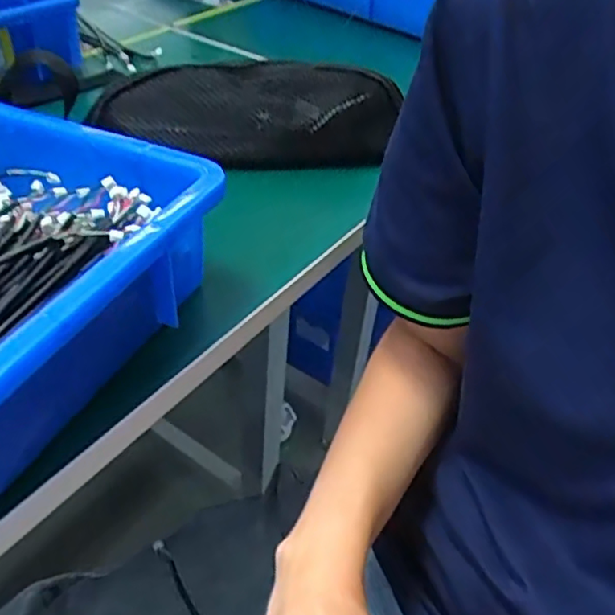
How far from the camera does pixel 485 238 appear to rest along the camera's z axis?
0.286 m

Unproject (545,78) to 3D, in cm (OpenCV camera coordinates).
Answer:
(9.6, -9.2, 24.7)

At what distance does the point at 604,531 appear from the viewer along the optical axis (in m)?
0.311

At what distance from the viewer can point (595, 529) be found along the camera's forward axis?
314 mm

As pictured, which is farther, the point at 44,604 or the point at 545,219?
the point at 44,604

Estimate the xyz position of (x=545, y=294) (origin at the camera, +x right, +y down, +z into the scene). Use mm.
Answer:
(106, -6, 274)

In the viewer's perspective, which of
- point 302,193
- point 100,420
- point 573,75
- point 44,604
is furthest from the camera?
point 44,604

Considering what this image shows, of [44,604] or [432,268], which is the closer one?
[432,268]

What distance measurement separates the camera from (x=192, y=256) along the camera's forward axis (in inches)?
13.80

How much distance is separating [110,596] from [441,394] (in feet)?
1.153

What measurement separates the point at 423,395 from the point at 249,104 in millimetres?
267

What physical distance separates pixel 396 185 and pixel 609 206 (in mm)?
117

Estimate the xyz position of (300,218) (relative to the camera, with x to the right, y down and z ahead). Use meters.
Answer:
(-0.005, -0.067, 0.457)

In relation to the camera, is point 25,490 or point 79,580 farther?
point 79,580

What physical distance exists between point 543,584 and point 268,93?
15.42 inches

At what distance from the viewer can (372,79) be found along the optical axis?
50.3 cm

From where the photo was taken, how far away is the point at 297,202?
464 mm

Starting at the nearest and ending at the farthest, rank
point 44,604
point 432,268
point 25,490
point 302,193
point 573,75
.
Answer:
point 573,75 → point 25,490 → point 432,268 → point 302,193 → point 44,604

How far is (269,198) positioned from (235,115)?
0.082m

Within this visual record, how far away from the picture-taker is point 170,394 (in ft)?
1.070

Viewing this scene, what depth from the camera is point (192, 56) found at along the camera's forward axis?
0.660 meters

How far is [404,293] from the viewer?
13.53 inches

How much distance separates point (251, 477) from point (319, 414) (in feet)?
0.675
